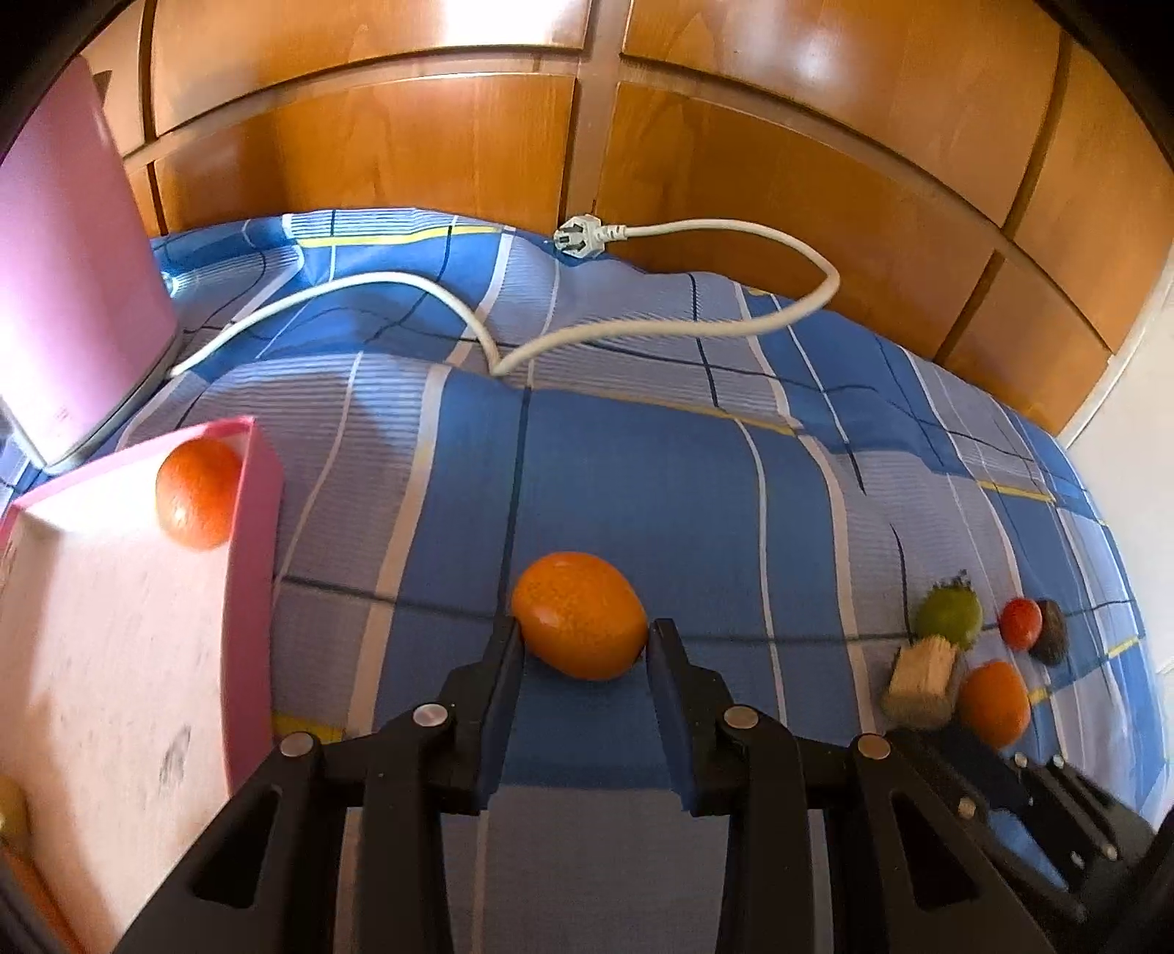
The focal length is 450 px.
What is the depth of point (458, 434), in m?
0.16
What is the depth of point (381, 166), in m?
0.22
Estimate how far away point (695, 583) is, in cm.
15.3
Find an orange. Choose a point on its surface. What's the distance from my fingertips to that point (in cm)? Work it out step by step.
Where the fingertips would meet: pixel (582, 628), depth ≈ 13.1 cm
Orange: pixel (580, 617), depth ≈ 10.9 cm
Forward = object depth - fingertip depth = 10.9 - 13.1 = -2.2 cm
Right of the fingertips ≈ 0.0 cm
Down from the fingertips ≈ -0.9 cm
Distance = sqrt(forward^2 + right^2 + down^2) = sqrt((-2.2)^2 + 0.0^2 + (-0.9)^2) = 2.4 cm
